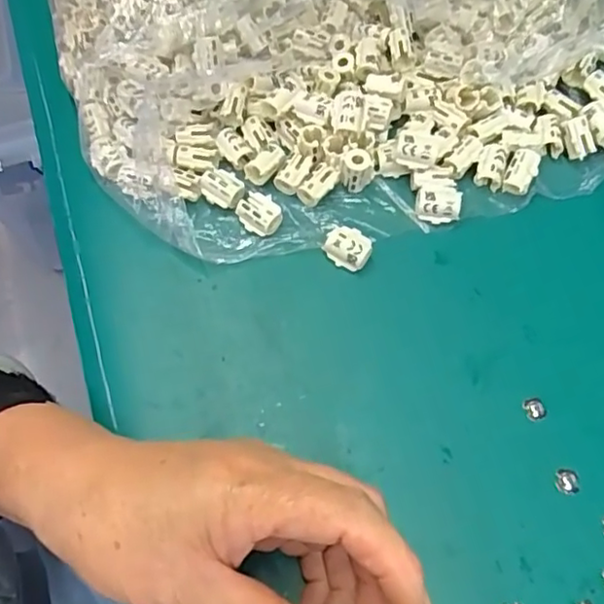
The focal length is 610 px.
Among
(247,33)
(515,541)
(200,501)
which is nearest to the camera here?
(200,501)

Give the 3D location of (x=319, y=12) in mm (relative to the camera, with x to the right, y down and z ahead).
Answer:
(10, -176, 361)

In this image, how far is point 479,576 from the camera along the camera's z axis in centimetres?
25.7

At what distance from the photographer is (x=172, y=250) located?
0.314 m

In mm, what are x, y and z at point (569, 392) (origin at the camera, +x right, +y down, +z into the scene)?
(123, 41, 289)

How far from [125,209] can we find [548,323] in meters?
0.225

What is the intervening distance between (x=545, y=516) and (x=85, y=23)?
0.353m

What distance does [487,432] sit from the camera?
28.2cm

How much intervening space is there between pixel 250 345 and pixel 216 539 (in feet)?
0.365

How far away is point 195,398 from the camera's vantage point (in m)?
0.286

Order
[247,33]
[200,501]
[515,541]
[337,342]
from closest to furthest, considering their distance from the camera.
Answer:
[200,501]
[515,541]
[337,342]
[247,33]

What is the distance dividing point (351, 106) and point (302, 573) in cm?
22.4

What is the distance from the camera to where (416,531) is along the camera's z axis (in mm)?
262

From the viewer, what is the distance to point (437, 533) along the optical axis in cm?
26.2

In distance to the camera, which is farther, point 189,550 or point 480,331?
point 480,331

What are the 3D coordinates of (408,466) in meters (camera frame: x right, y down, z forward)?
(0.046, 0.072, 0.273)

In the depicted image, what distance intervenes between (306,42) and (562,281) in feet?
0.650

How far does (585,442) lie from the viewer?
0.918 feet

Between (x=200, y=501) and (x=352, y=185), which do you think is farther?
(x=352, y=185)

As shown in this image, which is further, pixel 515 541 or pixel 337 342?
pixel 337 342

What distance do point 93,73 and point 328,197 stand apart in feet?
0.504

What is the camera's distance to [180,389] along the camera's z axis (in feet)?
0.943

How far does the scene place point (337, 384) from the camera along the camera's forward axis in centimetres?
29.3
